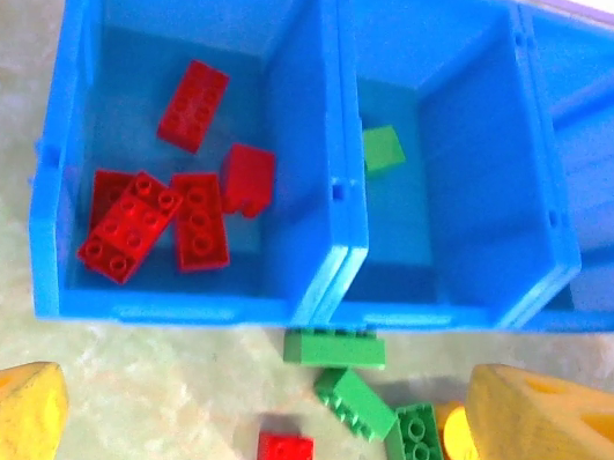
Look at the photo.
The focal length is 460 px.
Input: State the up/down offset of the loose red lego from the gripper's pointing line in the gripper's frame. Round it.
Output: 20 centimetres down.
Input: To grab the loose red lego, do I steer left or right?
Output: Right.
